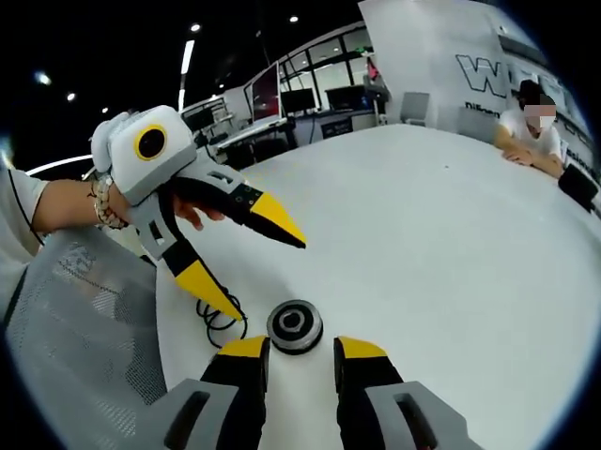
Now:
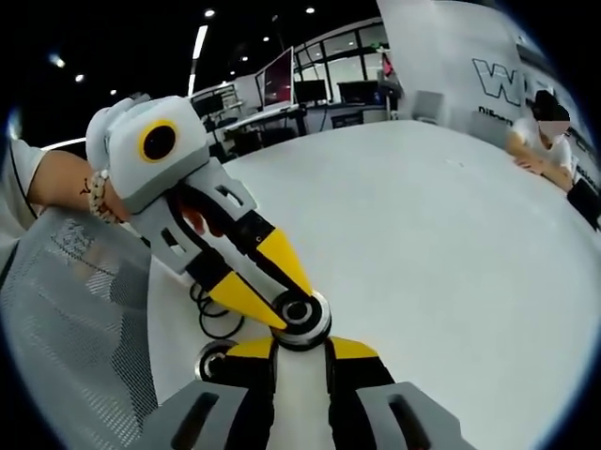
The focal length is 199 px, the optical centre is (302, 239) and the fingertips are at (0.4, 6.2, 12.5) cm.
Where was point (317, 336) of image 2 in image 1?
[309, 341]
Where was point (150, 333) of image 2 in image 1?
[162, 348]
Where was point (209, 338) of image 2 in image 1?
[217, 349]
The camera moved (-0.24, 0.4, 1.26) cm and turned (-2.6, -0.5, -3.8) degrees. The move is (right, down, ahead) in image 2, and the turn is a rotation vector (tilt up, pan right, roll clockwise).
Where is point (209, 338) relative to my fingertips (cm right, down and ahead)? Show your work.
In image 1: (217, 349)
Lens distortion: too large to triangulate
Depth by eye ≈ 13.1 cm
Right of the camera ≈ -7.3 cm
Down from the camera ≈ 7.8 cm
From the fingertips = (right, down, depth) - fingertips = (-7.3, 7.8, 13.1) - (0.4, 6.2, 12.5) = (-7.7, 1.6, 0.6) cm
Would the fingertips close on that exact spot? no
